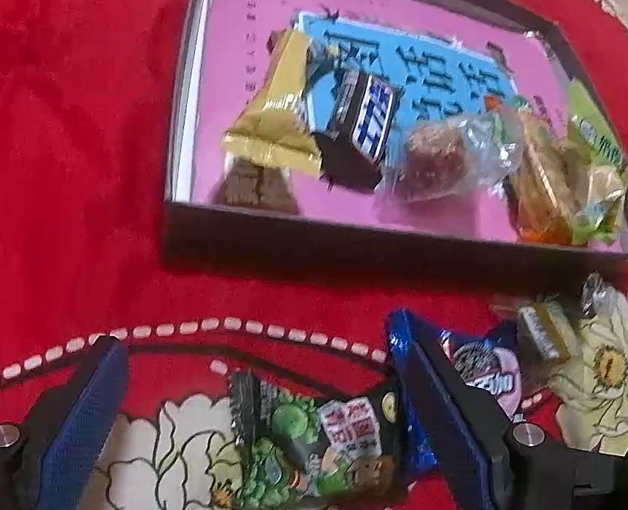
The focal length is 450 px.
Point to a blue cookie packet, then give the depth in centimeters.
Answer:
(481, 368), 17.2 centimeters

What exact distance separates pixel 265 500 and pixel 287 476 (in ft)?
0.04

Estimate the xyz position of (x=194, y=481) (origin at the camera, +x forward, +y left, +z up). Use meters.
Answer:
(0.138, 0.039, -0.080)

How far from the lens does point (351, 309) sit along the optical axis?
0.616ft

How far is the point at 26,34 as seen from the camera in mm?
187

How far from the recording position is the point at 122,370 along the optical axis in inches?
4.18

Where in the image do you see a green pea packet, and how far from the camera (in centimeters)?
(317, 443), 14.4 centimeters

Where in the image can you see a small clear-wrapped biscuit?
(542, 331)

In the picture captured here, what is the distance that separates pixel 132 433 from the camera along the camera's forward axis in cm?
13.8

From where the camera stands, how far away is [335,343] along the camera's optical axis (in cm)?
17.9

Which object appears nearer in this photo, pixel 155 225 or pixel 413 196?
pixel 155 225

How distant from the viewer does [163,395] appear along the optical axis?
0.486 ft

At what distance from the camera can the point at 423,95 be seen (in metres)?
0.26

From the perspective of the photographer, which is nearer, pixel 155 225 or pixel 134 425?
pixel 134 425

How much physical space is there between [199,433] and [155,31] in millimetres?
204

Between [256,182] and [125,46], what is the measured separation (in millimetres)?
108

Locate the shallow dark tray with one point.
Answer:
(177, 134)

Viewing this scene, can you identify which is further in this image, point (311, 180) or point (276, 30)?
point (276, 30)

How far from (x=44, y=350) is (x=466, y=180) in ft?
0.62

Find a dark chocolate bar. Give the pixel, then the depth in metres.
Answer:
(364, 124), 0.202 metres

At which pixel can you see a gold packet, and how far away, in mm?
[276,120], 170 mm

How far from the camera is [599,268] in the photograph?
0.24 m

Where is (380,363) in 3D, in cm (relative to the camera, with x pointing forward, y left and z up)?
(18.2, -2.8, -4.5)
